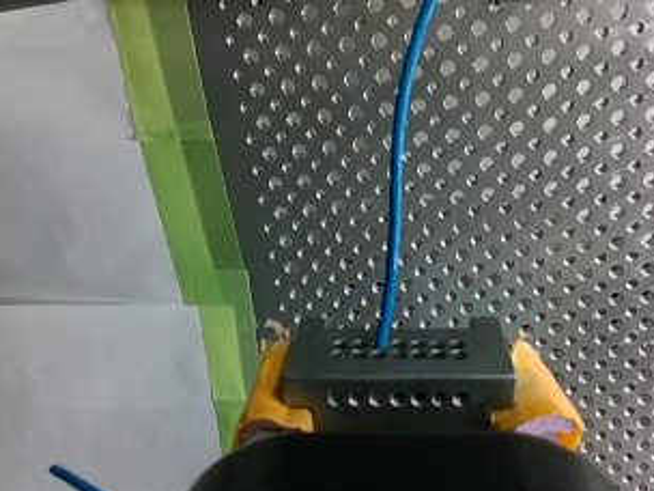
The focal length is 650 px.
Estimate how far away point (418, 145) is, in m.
0.413
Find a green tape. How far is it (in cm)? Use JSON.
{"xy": [151, 26], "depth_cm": 40.1}
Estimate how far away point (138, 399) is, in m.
0.517
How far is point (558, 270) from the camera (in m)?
0.438
